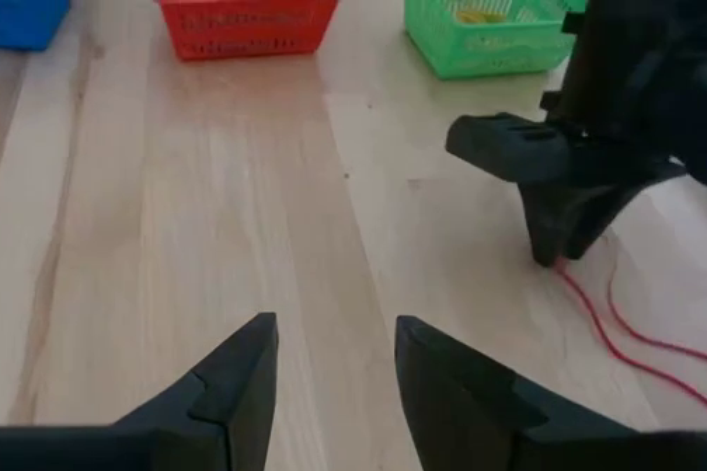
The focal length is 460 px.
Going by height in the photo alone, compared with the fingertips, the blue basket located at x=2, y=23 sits higher.
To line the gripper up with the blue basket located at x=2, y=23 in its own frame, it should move 23.8 cm left and 10.1 cm up.
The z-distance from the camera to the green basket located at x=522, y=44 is 38.2 cm.
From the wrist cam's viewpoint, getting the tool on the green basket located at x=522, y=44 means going up.
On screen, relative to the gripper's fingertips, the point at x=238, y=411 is lower.
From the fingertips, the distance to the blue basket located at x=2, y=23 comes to 39.0 cm.
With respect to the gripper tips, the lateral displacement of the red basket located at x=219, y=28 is 7.1 cm left.
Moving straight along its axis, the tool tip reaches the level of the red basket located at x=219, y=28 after 30.7 cm.
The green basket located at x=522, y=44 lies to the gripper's right.
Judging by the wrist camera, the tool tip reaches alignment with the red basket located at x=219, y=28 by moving up.
